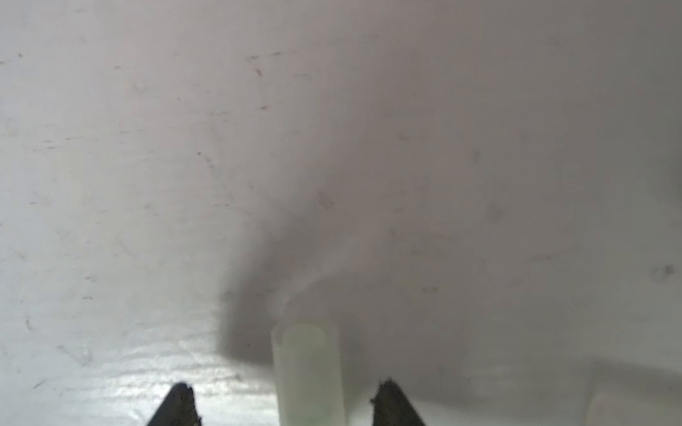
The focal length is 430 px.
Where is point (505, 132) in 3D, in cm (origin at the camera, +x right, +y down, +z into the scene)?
(3.4, -1.6, 9.5)

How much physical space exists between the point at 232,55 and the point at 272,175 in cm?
2.7

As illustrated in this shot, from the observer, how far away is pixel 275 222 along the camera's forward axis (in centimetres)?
10.1

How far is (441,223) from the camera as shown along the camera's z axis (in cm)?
10.0

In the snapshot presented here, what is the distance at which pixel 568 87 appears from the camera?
92 mm

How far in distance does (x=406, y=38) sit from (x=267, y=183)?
0.043 metres

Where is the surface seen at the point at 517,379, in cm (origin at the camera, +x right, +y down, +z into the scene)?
(3.9, 3.4, 10.9)

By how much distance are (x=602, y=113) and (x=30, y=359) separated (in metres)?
0.148

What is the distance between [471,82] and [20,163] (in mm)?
108

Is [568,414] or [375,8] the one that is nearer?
[375,8]

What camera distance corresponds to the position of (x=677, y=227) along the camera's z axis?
9.9 centimetres

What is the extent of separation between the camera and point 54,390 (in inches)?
4.44

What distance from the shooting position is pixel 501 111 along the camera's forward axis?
9.4 centimetres

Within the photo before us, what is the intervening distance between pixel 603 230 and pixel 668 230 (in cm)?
1.2

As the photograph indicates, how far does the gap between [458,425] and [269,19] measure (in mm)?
98

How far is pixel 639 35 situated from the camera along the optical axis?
9.0cm

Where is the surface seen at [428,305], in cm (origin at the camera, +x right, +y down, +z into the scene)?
(1.9, 1.9, 10.5)

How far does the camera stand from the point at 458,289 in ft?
0.341

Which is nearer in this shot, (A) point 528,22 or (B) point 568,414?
(A) point 528,22

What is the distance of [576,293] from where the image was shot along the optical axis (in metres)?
0.103
